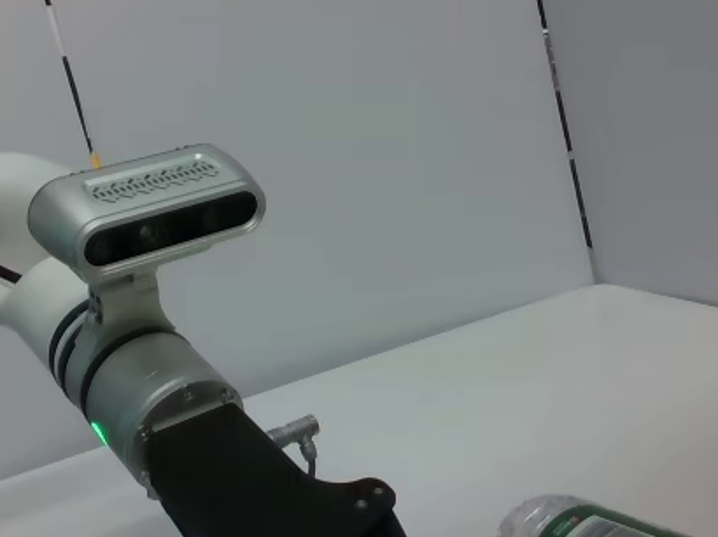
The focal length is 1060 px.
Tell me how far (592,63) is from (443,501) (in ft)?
1.427

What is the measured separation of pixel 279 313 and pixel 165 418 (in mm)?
476

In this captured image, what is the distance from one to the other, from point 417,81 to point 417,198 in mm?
101

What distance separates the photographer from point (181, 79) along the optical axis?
860 millimetres

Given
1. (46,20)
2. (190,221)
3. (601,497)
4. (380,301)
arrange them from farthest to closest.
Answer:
(380,301) > (46,20) > (601,497) > (190,221)

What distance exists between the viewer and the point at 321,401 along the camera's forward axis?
832 millimetres

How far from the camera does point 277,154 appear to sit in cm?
89.0

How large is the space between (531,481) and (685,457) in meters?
0.084

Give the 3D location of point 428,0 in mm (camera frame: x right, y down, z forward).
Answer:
(58, -227, 903)

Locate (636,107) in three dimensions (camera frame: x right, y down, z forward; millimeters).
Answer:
(218, -127, 849)

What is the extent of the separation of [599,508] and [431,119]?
542 millimetres

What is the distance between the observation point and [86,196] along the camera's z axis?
1.374 feet

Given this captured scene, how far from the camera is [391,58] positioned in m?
0.902

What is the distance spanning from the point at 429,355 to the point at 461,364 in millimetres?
47

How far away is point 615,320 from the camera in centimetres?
86.0

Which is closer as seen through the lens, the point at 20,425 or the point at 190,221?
the point at 190,221

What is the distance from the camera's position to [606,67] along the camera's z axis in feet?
2.851

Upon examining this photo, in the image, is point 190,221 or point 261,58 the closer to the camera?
point 190,221

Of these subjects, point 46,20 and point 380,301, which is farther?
point 380,301

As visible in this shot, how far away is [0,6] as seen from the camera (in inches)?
31.99

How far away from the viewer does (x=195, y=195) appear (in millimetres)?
428

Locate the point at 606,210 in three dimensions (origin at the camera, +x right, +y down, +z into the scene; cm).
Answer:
(21.4, -5.0, 93.3)

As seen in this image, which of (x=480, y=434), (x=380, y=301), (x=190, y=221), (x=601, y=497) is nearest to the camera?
(x=190, y=221)
